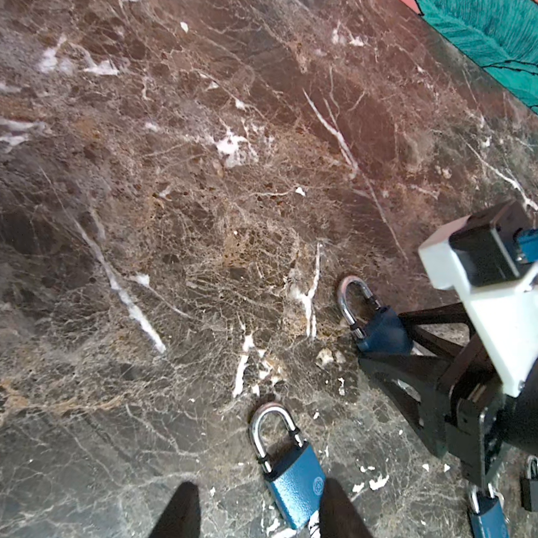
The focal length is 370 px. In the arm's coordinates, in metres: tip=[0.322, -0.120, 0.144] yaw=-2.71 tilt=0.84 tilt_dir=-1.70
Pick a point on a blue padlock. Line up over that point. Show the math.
Blue padlock: pixel (381, 336)
Going straight down, the gripper lands at: (127, 434)
Gap right in the image ≈ 0.189 m
Gap up in the image ≈ 0.057 m
Image right, in the arm's axes = (cos(yaw), sin(yaw)) = (cos(-2.71), sin(-2.71)) = (-0.908, -0.418)
Image up, in the arm's axes = (-sin(yaw), cos(yaw)) = (0.418, -0.908)
Move = gap right × image right + gap up × image up = 0.189 × (-0.908, -0.418) + 0.057 × (0.418, -0.908) = (-0.148, -0.131) m
New position = tip + move = (0.322, -0.120) + (-0.148, -0.131) = (0.174, -0.251) m
Distance to move = √((-0.148)² + (-0.131)²) = 0.198 m
Already lined up (within 0.02 m)? 0.198 ≥ 0.02, so no
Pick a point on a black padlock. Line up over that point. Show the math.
Black padlock: pixel (535, 483)
Going straight down, the gripper lands at: (127, 434)
Gap right in the image ≈ 0.406 m
Gap up in the image ≈ -0.074 m
Image right, in the arm's axes = (cos(yaw), sin(yaw)) = (cos(-2.71), sin(-2.71)) = (-0.908, -0.418)
Image up, in the arm's axes = (-sin(yaw), cos(yaw)) = (0.418, -0.908)
Move = gap right × image right + gap up × image up = 0.406 × (-0.908, -0.418) + (-0.074) × (0.418, -0.908) = (-0.400, -0.103) m
New position = tip + move = (0.322, -0.120) + (-0.400, -0.103) = (-0.078, -0.223) m
Distance to move = √((-0.400)² + (-0.103)²) = 0.413 m
Already lined up (within 0.02 m)? 0.413 ≥ 0.02, so no
